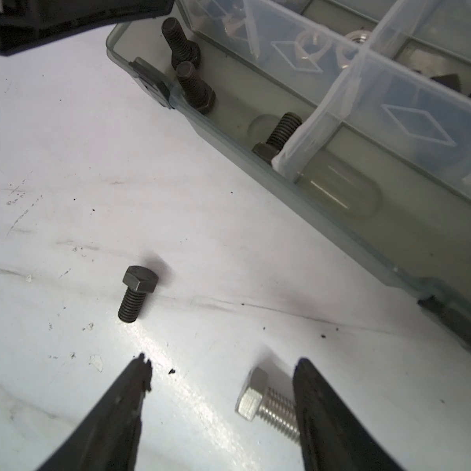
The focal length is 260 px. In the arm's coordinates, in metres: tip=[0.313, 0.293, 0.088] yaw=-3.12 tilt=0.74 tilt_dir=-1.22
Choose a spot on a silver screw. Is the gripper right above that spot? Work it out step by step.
Silver screw: at (271, 403)
Spot straight below the gripper: (249, 336)
Offset right in the image: about 0.013 m
Offset up in the image: about -0.028 m
Image right, in the arm's axes = (cos(yaw), sin(yaw)) = (cos(-3.12), sin(-3.12)) = (-1.000, -0.022)
Image up, in the arm's axes = (-sin(yaw), cos(yaw)) = (0.022, -1.000)
Move = offset right * image right + offset up * image up = 0.013 * (-1.000, -0.022) + (-0.028) * (0.022, -1.000) = (-0.014, 0.028) m
New position = tip + move = (0.313, 0.293) + (-0.014, 0.028) = (0.299, 0.321) m
Distance to move = sqrt((-0.014)^2 + 0.028^2) = 0.031 m
Lined up (within 0.02 m)? 0.031 >= 0.02, so no
